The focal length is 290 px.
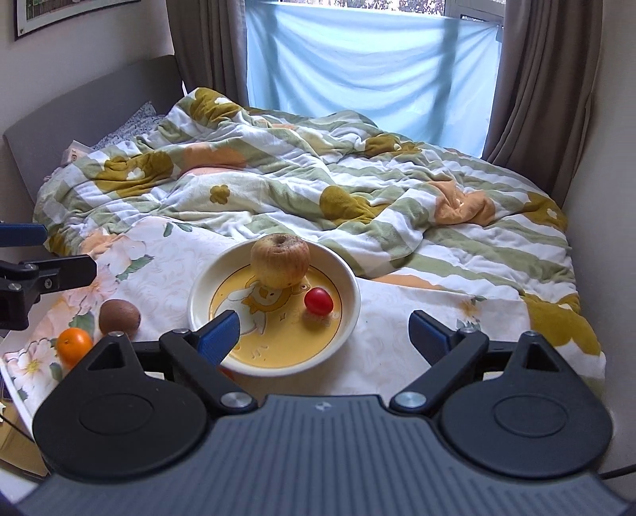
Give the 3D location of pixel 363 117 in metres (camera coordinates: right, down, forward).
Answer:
(0.192, -0.578, 1.257)

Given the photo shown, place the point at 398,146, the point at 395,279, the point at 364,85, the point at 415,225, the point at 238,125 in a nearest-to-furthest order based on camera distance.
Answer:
the point at 395,279 → the point at 415,225 → the point at 238,125 → the point at 398,146 → the point at 364,85

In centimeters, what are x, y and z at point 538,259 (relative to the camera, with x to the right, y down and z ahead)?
(57.9, 4.1, 63.6)

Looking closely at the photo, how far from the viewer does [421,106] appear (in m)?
1.28

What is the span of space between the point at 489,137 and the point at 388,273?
0.96 meters

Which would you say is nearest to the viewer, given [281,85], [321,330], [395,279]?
[321,330]

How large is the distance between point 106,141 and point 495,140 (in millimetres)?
1768

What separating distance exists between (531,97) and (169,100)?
1815 mm

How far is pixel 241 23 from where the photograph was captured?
1.13 meters

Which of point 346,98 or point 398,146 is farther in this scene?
point 346,98

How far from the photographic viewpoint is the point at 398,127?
1.38 m

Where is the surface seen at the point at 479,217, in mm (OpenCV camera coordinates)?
(457, -77, 774)

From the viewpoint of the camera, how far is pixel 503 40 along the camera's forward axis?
2.674 feet

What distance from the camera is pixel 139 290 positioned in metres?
0.36

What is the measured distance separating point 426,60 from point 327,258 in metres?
1.24

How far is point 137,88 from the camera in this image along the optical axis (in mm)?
1164

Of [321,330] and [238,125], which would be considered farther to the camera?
[238,125]

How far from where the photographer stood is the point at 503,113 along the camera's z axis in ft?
3.33

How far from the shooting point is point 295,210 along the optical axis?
79.1cm

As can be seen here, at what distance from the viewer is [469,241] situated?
725mm

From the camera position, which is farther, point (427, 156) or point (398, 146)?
point (398, 146)

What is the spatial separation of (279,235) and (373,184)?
1.996 ft

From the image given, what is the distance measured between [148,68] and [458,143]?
1686 millimetres
